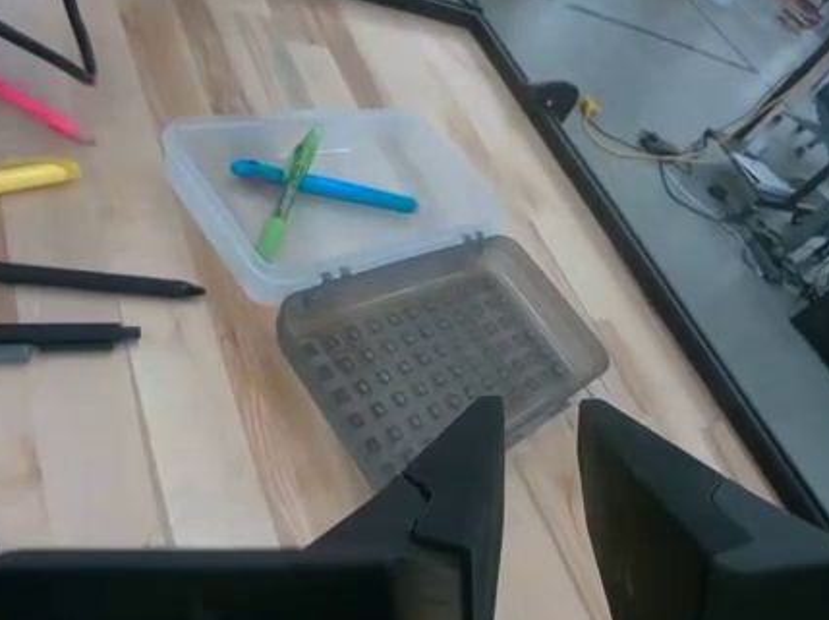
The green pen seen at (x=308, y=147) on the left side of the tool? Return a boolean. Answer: True
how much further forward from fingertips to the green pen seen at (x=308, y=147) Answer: Roughly 35.7 centimeters
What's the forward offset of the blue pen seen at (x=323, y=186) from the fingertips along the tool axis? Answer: Roughly 35.1 centimeters
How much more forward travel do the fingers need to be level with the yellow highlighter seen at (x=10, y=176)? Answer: Roughly 23.8 centimeters
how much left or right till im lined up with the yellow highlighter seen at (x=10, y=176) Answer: 26.3 centimeters to the left
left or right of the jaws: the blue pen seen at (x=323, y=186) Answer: Left
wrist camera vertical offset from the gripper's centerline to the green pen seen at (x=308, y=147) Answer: 1.0 centimeters up
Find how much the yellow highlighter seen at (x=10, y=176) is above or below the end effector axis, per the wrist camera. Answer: 0.8 centimeters up
